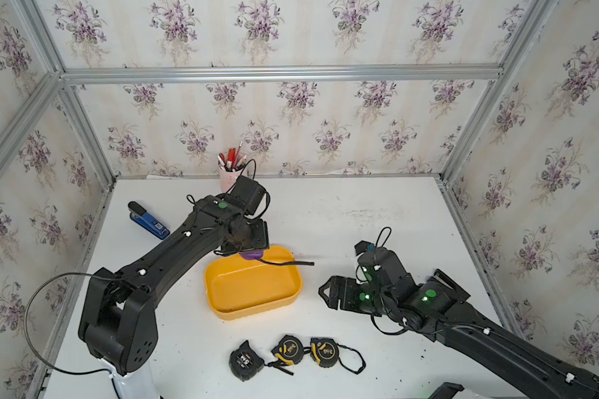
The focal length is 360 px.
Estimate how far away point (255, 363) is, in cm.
80.4
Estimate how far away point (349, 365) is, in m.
0.839
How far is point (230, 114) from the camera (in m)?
1.089
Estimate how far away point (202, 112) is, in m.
1.081
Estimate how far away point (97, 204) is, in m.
1.208
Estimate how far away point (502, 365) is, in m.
0.480
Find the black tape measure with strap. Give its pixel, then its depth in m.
(245, 363), 0.800 m
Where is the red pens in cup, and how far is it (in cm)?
(233, 162), 114.0 cm
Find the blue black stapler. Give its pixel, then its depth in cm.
(138, 214), 106.8 cm
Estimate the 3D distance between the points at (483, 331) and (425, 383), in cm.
39.1
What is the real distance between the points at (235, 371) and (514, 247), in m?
0.807
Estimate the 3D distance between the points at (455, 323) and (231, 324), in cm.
53.9
